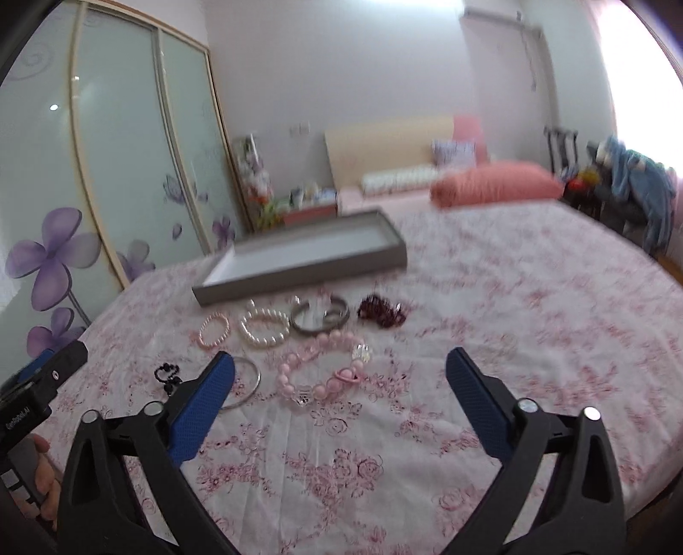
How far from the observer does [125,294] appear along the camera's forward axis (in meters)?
0.517

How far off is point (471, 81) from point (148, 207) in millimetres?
2809

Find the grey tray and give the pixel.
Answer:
[299, 261]

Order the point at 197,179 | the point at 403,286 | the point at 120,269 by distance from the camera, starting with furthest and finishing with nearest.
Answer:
the point at 197,179
the point at 120,269
the point at 403,286

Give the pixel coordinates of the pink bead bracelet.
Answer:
(323, 370)

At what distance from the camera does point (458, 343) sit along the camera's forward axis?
21.8 cm

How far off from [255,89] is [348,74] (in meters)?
0.837

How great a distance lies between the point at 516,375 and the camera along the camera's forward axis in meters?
0.168

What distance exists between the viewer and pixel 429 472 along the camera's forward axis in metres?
0.126

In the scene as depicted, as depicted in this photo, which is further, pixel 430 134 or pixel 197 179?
pixel 430 134

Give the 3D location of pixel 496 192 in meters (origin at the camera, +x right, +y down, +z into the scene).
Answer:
(0.751, -0.412, 1.073)

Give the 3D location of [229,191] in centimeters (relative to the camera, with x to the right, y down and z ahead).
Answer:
(-97.7, -75.2, 207.0)

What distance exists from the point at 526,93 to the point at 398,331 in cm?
316.1

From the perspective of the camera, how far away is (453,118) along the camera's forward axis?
1.924 meters

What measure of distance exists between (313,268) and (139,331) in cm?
32.2

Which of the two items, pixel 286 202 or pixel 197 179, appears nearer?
pixel 197 179

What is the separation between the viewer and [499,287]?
10.70 inches

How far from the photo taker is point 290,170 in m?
2.224

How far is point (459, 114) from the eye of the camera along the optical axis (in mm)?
1950
